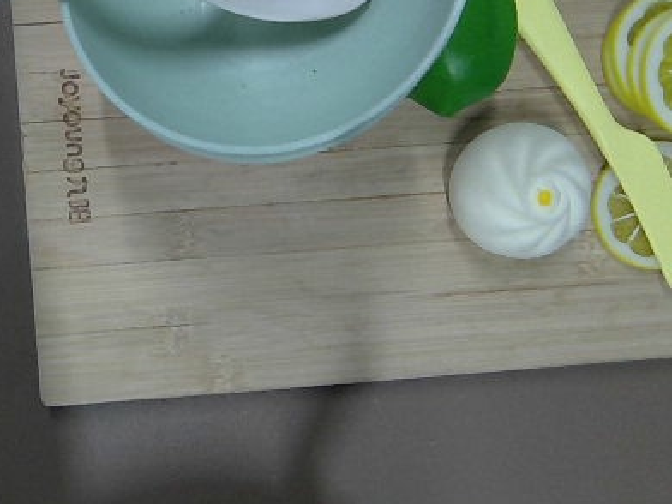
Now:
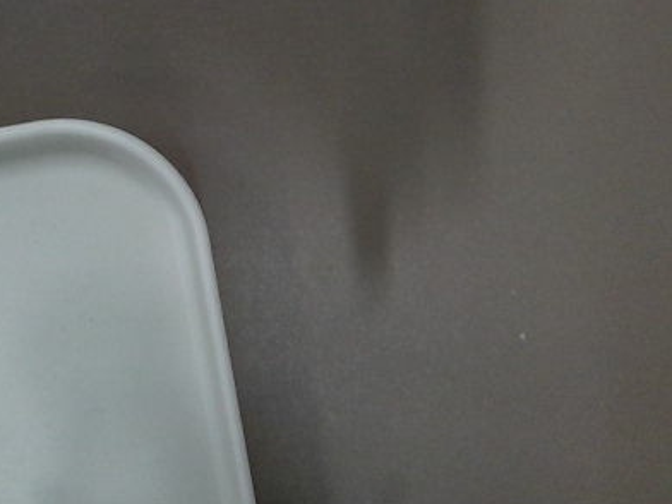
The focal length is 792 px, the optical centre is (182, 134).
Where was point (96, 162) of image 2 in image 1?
out of view
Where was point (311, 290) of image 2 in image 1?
out of view
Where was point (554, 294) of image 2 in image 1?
out of view
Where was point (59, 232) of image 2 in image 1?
out of view
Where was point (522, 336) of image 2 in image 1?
out of view
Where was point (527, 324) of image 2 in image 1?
out of view
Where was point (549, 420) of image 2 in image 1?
out of view
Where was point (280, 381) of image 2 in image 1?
out of view
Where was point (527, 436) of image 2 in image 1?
out of view
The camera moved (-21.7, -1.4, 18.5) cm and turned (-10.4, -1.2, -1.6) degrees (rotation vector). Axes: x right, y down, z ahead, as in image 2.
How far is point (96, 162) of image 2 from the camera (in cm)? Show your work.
In image 1: out of view, so can't triangulate
Depth by eye ≈ 19.9 cm
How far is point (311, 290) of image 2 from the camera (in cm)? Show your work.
In image 1: out of view, so can't triangulate
Depth by eye ≈ 20.6 cm
